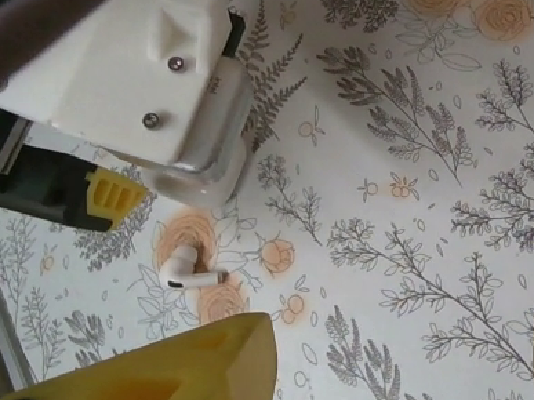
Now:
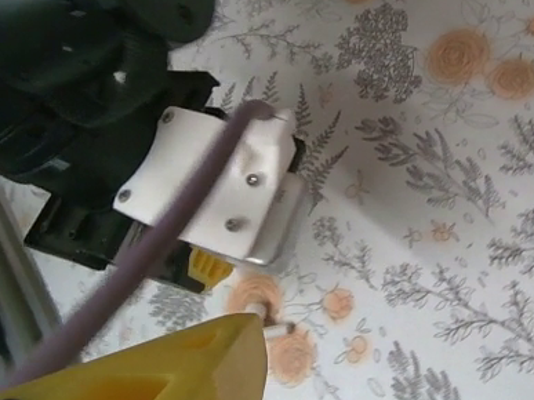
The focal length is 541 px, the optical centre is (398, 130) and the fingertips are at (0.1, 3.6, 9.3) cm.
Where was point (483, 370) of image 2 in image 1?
[430, 349]
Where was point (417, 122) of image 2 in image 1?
[387, 56]
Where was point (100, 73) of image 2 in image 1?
out of view
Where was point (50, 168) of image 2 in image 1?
out of view
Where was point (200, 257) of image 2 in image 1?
[103, 189]
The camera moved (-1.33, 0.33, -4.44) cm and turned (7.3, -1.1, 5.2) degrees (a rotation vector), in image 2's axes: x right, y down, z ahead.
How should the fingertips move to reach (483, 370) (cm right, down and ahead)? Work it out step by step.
In image 1: (430, 349)
Lens distortion: small
Without the rotation = (430, 349) rotated by (-7.3, 1.1, -5.2) degrees = (467, 430)
Parallax in y = 430 - 370 = 60 px
Pixels from centre = 430 - 130 = 300 px
Depth = (focal length · move down - pixels from centre · move ahead) / parallax = (541 · 0.33 - 300 · (-4.44)) / 60 = (178.53 - (-1332)) / 60 = 1510.53 / 60 = 25.2 cm
Right of the camera = (x - centre x) · depth / focal length = (483 - 398) · 25.2 / 541 = 4.0 cm
Down from the camera = (y - centre y) · depth / focal length = (370 - 130) · 25.2 / 541 = 11.2 cm
Offset = (right, down, depth) - fingertips = (4.0, 11.2, 25.2) - (0.1, 3.6, 9.3) = (3.9, 7.6, 15.9) cm
Would closing now pinch that exact spot? no
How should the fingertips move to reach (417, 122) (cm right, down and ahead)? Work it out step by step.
In image 1: (387, 56)
Lens distortion: small
Without the rotation = (387, 56) rotated by (-7.3, 1.1, -5.2) degrees = (394, 126)
Parallax in x = 394 - 417 = -23 px
Pixels from centre = 394 - 398 = -4 px
Depth = (focal length · move right - pixels from centre · move ahead) / parallax = (541 · (-1.33) - (-4) · (-4.44)) / (-23) = (-719.53 - 17.76) / (-23) = -737.29 / (-23) = 32.1 cm
Right of the camera = (x - centre x) · depth / focal length = (417 - 398) · 32.1 / 541 = 1.1 cm
Down from the camera = (y - centre y) · depth / focal length = (122 - 130) · 32.1 / 541 = -0.5 cm
Offset = (right, down, depth) - fingertips = (1.1, -0.5, 32.1) - (0.1, 3.6, 9.3) = (1.0, -4.1, 22.8) cm
Would closing now pinch that exact spot? no
